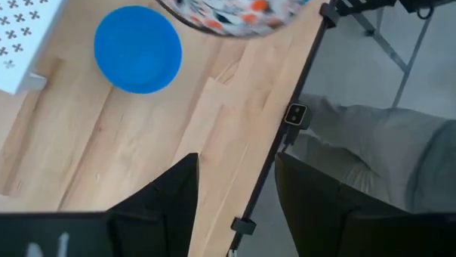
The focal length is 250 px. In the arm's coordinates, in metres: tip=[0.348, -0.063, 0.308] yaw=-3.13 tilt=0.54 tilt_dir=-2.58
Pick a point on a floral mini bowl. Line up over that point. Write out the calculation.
Floral mini bowl: at (235, 10)
Spot straight below the gripper: (134, 121)
Gap right in the picture ≈ 0.038 m
Gap up in the picture ≈ 0.096 m
Picture right, in the arm's axes = (cos(yaw), sin(yaw)) = (cos(-3.13), sin(-3.13)) = (-1.000, -0.012)
Picture up, in the arm's axes = (-sin(yaw), cos(yaw)) = (0.012, -1.000)
Move = gap right × picture right + gap up × picture up = 0.038 × (-1.000, -0.012) + 0.096 × (0.012, -1.000) = (-0.037, -0.096) m
Goal = tip + move = (0.348, -0.063) + (-0.037, -0.096) = (0.311, -0.159) m
Distance to move = √((-0.037)² + (-0.096)²) = 0.103 m
Lined up before moving (within 0.02 m)? 0.103 ≥ 0.02, so no
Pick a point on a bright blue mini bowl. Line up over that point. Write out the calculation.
Bright blue mini bowl: at (137, 53)
Spot straight below the gripper: (134, 121)
Gap right in the picture ≈ 0.006 m
Gap up in the picture ≈ 0.107 m
Picture right, in the arm's axes = (cos(yaw), sin(yaw)) = (cos(-3.13), sin(-3.13)) = (-1.000, -0.012)
Picture up, in the arm's axes = (-sin(yaw), cos(yaw)) = (0.012, -1.000)
Move = gap right × picture right + gap up × picture up = 0.006 × (-1.000, -0.012) + 0.107 × (0.012, -1.000) = (-0.005, -0.107) m
Goal = tip + move = (0.348, -0.063) + (-0.005, -0.107) = (0.343, -0.170) m
Distance to move = √((-0.005)² + (-0.107)²) = 0.107 m
Lined up before moving (within 0.02 m)? 0.107 ≥ 0.02, so no
